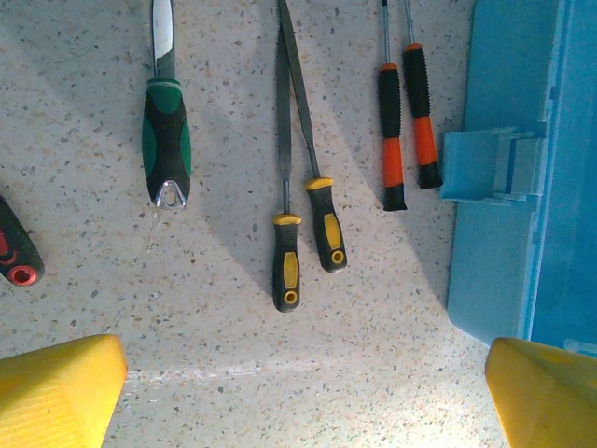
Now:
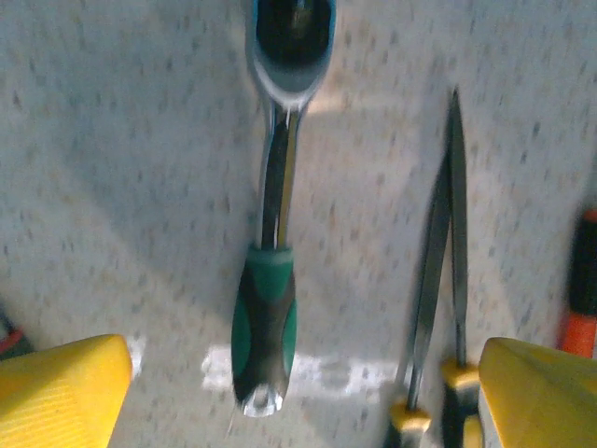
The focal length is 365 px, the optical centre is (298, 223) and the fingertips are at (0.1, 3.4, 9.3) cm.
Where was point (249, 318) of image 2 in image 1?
[153, 128]
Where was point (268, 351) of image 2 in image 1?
[170, 153]
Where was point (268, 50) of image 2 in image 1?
out of view
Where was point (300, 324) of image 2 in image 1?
[195, 149]
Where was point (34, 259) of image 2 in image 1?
out of view
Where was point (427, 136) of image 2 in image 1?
[265, 12]
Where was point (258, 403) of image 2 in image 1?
[168, 198]
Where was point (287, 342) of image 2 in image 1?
[184, 150]
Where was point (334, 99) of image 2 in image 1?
out of view
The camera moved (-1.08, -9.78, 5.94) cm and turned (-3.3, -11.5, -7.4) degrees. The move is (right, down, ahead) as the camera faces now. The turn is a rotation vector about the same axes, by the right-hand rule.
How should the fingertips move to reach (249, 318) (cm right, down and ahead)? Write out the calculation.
In image 1: (153, 128)
Lens distortion: small
Corrected for the turn = (153, 128) rotated by (3.3, 11.5, 7.4) degrees = (245, 98)
Shift in y = 98 - 318 = -220 px
Pixels from centre = 98 - 223 = -125 px
Depth = (focal length · move down - pixels from centre · move ahead) / shift = (365 · (-9.78) - (-125) · 5.94) / (-220) = (-3569.7 - (-742.5)) / (-220) = -2827.2 / (-220) = 12.9 cm
Right of the camera = (x - centre x) · depth / focal length = (249 - 298) · 12.9 / 365 = -1.7 cm
Down from the camera = (y - centre y) · depth / focal length = (318 - 223) · 12.9 / 365 = 3.4 cm
Offset = (right, down, depth) - fingertips = (-1.7, 3.4, 12.9) - (0.1, 3.4, 9.3) = (-1.8, 0.0, 3.6) cm
Between the fingers? no
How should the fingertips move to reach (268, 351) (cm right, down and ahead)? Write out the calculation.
In image 1: (170, 153)
Lens distortion: small
Corrected for the turn = (170, 153) rotated by (3.3, 11.5, 7.4) degrees = (257, 124)
Shift in y = 124 - 351 = -227 px
Pixels from centre = 124 - 223 = -99 px
Depth = (focal length · move down - pixels from centre · move ahead) / shift = (365 · (-9.78) - (-99) · 5.94) / (-227) = (-3569.7 - (-588.06)) / (-227) = -2981.64 / (-227) = 13.1 cm
Right of the camera = (x - centre x) · depth / focal length = (268 - 298) · 13.1 / 365 = -1.1 cm
Down from the camera = (y - centre y) · depth / focal length = (351 - 223) · 13.1 / 365 = 4.6 cm
Offset = (right, down, depth) - fingertips = (-1.1, 4.6, 13.1) - (0.1, 3.4, 9.3) = (-1.2, 1.2, 3.8) cm
Between the fingers? no
